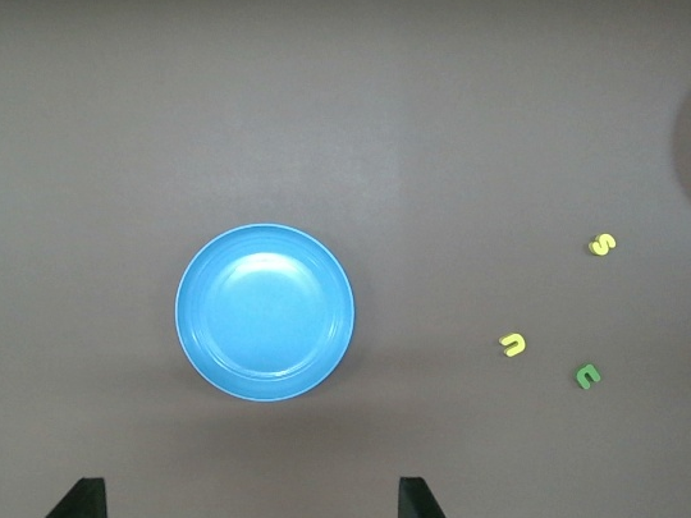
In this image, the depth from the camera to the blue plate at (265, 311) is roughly 57 cm.
